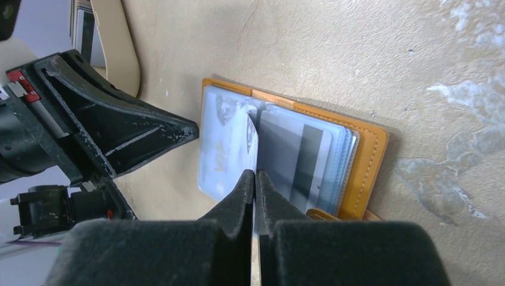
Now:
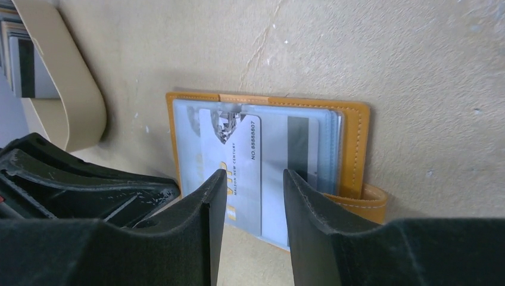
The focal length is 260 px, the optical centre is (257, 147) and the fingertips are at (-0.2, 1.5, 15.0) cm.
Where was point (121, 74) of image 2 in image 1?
[154, 44]
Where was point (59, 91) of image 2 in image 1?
[103, 49]
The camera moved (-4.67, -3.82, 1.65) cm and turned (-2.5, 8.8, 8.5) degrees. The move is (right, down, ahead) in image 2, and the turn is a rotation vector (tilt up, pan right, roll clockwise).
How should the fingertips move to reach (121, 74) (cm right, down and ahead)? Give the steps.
Same point in image 1: (154, 44)
Lens distortion: small
Without the rotation = (154, 44) rotated by (2.5, -8.8, -8.5) degrees = (85, 43)
Disparity in x = 85 - 121 = -36 px
Pixels from centre = 85 - 257 = -172 px
Depth = (focal length * move right - pixels from centre * move ahead) / disparity = (260 * (-4.67) - (-172) * 1.65) / (-36) = (-1214.2 - (-283.8)) / (-36) = -930.4 / (-36) = 25.8 cm
Right of the camera ≈ -13.7 cm
Down from the camera ≈ -7.3 cm
Offset = (right, down, depth) - fingertips = (-13.7, -7.3, 25.8) - (-0.2, 1.5, 15.0) = (-13.5, -8.8, 10.8) cm
Between the fingers? no
